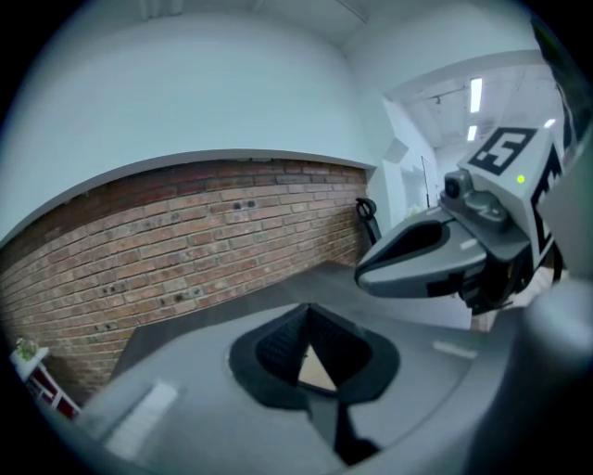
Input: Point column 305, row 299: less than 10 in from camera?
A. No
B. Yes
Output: A. No
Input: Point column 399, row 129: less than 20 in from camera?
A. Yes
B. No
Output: B. No
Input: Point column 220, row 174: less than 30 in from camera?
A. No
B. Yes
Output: B. Yes
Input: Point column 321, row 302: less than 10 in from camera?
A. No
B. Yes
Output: A. No
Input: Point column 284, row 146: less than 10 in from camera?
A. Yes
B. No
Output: B. No
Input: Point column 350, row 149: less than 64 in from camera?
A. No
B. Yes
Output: B. Yes
